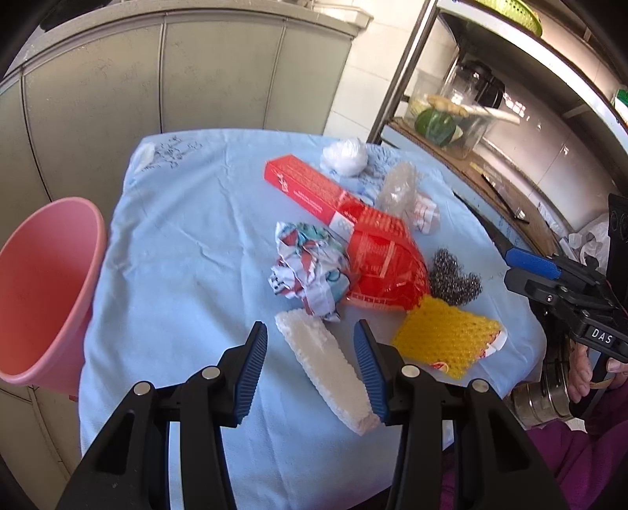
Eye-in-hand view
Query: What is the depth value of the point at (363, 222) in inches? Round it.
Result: I'd say 8 in.
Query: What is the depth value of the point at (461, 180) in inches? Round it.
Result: I'd say 17 in.
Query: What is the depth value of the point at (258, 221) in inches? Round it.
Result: I'd say 9 in.
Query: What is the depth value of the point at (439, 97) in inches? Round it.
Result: I'd say 15 in.
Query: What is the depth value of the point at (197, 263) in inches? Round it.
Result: I'd say 7 in.
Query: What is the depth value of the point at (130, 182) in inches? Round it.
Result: I'd say 8 in.
